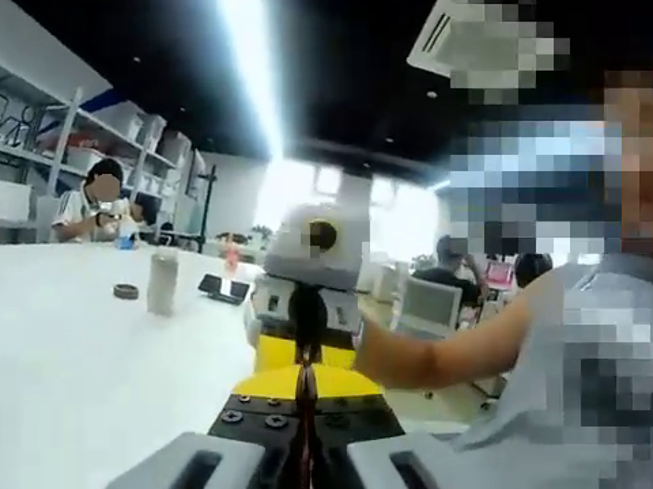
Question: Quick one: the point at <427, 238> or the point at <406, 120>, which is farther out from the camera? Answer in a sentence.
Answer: It's the point at <427, 238>.

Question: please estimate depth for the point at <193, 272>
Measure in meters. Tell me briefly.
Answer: Roughly 1.27 m.

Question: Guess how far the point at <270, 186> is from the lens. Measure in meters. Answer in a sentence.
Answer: Its depth is about 4.68 m.

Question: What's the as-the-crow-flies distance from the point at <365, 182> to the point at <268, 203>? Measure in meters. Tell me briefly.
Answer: Best guess: 1.66 m.

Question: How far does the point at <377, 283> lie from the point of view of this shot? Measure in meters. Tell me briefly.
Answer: Estimated at 4.65 m.

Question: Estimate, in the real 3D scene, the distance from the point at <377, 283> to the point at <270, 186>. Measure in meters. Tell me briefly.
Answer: Roughly 2.39 m.

